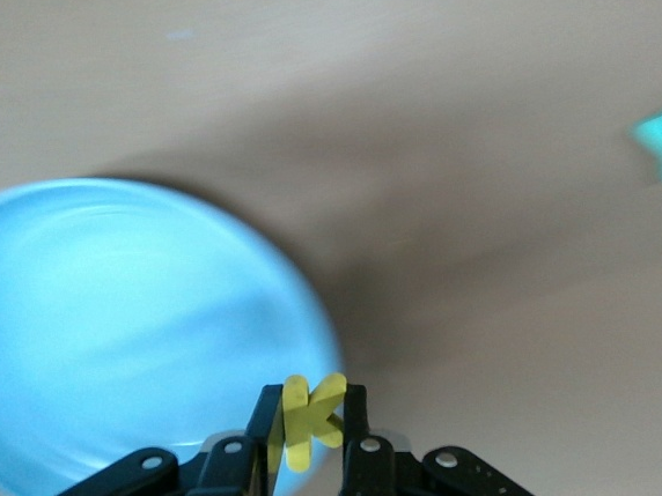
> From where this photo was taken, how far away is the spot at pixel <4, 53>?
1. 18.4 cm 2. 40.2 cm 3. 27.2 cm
1
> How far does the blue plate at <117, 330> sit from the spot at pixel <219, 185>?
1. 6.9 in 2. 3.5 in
2
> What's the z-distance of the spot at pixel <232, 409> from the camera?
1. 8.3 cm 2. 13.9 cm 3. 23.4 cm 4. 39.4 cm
3
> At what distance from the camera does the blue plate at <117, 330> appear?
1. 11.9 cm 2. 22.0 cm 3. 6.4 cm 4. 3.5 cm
2
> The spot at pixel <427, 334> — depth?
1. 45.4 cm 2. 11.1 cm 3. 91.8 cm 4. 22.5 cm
4
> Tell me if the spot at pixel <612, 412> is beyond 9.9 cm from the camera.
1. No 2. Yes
2
